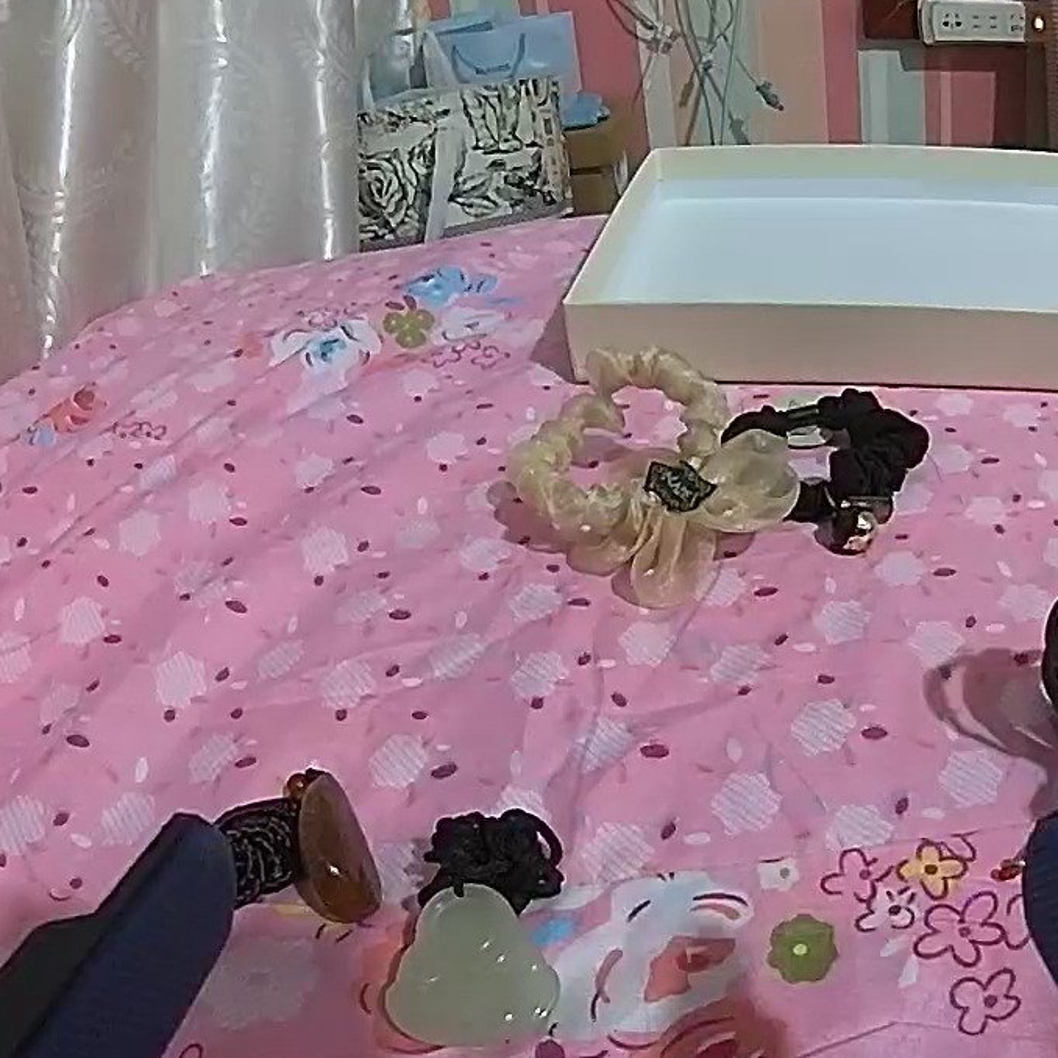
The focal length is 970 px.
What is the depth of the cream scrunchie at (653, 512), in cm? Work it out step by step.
Physical size ≈ 6.7 cm
Edge pixels: (579, 568), (723, 392)
Apparent size = √((723 - 579)² + (568 - 392)²) = 227 px
Depth = focal length × physical size / apparent size = 970 × 6.7 / 227 = 28.6 cm
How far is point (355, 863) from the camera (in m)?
0.193
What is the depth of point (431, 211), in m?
0.803
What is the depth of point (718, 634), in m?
0.252
